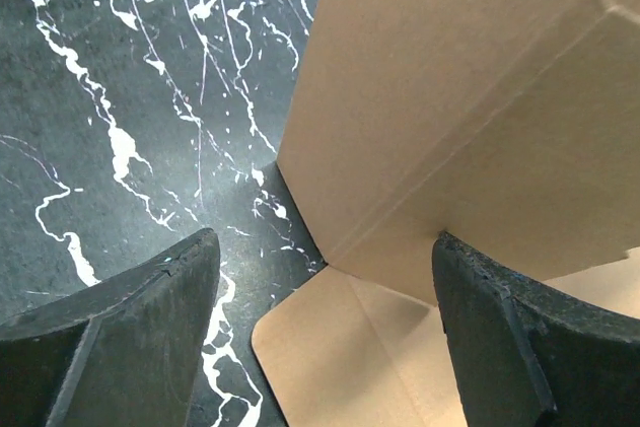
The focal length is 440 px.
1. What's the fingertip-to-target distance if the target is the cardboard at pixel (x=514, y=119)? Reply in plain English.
Straight-line range from the fingertips to the cardboard at pixel (x=514, y=119): 3.0 inches.
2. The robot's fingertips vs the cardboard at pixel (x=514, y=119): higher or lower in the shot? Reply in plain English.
In the shot, the robot's fingertips appear lower than the cardboard at pixel (x=514, y=119).
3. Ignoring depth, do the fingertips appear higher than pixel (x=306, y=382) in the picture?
Yes.
